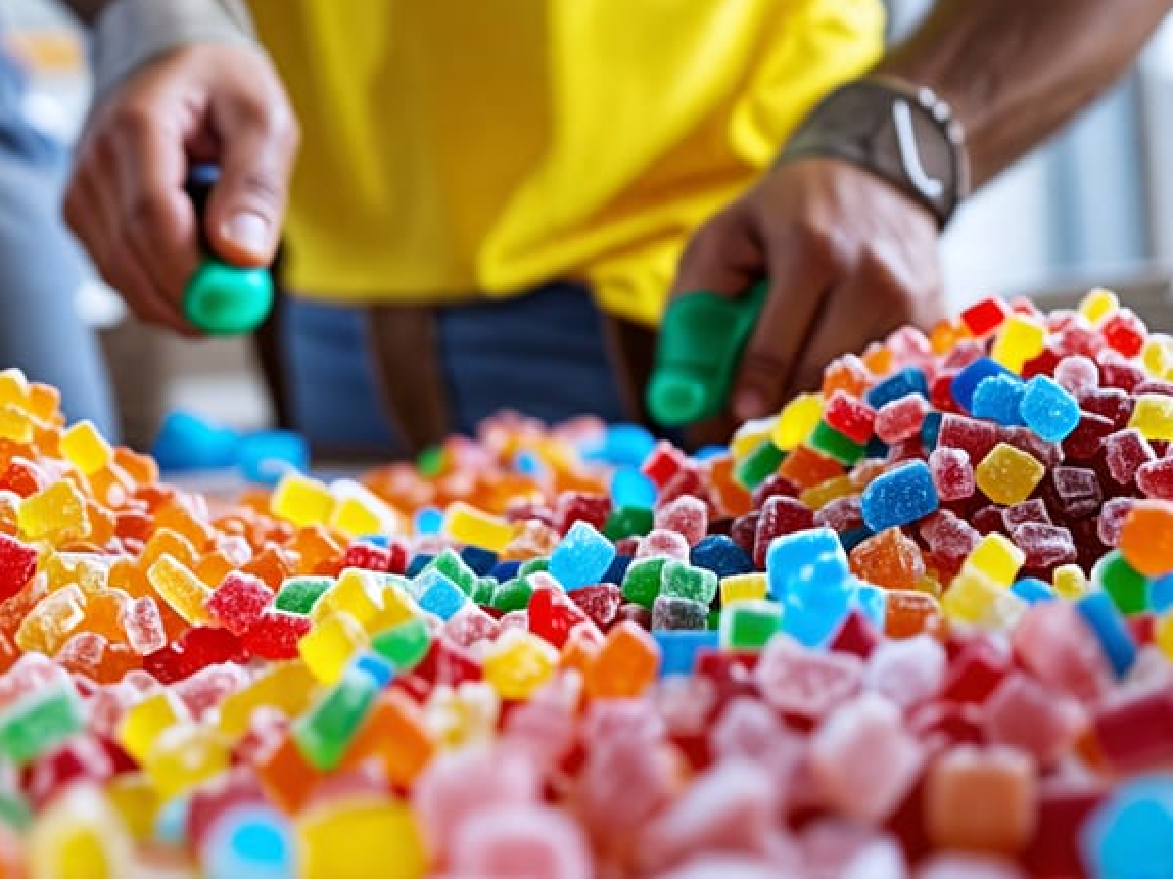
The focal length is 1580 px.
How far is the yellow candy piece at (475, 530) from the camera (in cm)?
50.7
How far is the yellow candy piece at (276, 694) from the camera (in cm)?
30.7
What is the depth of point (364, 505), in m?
0.552
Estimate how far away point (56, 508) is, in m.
0.436
